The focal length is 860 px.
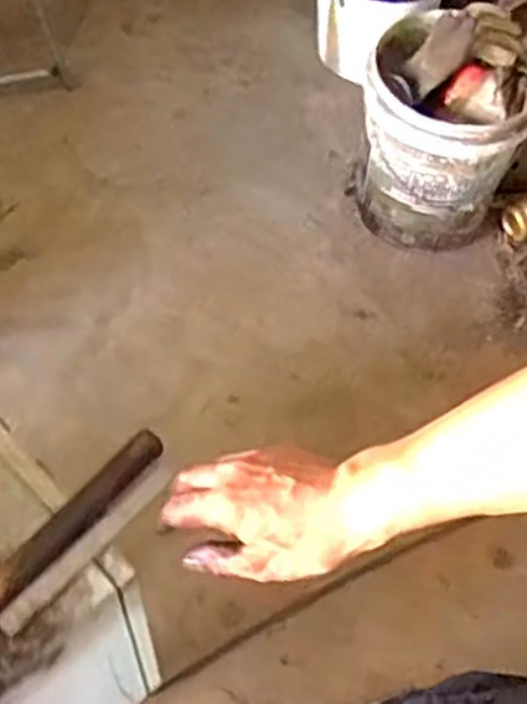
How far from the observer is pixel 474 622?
1.35 meters

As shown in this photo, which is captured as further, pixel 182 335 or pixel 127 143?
pixel 127 143

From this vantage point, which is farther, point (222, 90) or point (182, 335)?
point (222, 90)

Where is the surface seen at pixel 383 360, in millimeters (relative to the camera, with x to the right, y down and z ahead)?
(212, 15, 1525)

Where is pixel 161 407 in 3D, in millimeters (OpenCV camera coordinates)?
(-176, 96, 1500)

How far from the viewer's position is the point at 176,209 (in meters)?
1.80

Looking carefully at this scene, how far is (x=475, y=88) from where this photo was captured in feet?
4.61

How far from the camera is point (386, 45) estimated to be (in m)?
1.50

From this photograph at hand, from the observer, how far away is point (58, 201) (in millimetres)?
1777

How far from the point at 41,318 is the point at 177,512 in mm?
1069

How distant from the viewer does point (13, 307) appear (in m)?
1.54

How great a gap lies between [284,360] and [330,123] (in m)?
0.58

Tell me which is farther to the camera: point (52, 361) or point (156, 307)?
point (156, 307)

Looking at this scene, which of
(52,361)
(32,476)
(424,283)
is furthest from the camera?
(424,283)

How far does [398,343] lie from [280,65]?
0.73 meters

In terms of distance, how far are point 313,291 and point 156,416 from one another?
37.6 centimetres

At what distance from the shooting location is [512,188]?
1.72 m

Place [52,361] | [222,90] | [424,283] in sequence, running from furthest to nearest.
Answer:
[222,90], [424,283], [52,361]

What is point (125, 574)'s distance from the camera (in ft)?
2.27

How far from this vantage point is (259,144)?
1771mm

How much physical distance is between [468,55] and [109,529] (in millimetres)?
1098

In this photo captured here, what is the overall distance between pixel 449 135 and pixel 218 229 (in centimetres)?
51.5

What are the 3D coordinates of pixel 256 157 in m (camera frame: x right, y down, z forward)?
(-0.015, -0.399, 1.759)
